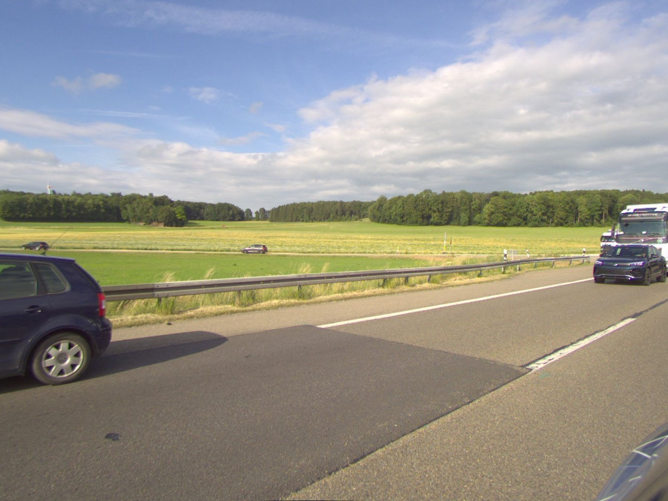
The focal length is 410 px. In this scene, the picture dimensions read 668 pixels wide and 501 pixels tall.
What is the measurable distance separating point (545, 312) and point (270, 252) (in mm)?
60688

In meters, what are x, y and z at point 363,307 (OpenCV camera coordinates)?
(0.71, 1.37, 10.31)

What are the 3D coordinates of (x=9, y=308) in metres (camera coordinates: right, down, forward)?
(-3.33, 0.57, 4.10)

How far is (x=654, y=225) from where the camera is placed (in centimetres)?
2439

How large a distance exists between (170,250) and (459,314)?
72.0 metres

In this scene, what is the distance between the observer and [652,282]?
17.3m

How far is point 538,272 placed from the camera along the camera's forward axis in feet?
79.4

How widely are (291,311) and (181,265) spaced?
127 ft

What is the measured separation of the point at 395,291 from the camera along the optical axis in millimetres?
13949

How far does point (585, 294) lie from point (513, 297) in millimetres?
2598

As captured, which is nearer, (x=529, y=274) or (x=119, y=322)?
(x=119, y=322)

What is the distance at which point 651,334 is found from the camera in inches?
291

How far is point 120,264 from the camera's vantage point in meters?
45.3

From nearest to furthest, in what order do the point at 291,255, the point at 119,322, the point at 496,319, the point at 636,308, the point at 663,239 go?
the point at 119,322 < the point at 496,319 < the point at 636,308 < the point at 663,239 < the point at 291,255

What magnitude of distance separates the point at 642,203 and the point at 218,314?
25.3m

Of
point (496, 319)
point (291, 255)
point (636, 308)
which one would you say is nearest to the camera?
point (496, 319)

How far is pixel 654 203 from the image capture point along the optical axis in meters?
23.8

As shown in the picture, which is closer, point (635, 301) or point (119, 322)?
point (119, 322)

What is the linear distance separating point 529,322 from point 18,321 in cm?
830

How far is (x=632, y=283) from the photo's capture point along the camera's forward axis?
17.7 meters

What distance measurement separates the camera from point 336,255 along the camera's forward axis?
63.0 meters

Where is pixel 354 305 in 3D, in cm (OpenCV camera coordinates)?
(52, 136, 1065)

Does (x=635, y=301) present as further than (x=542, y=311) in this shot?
Yes
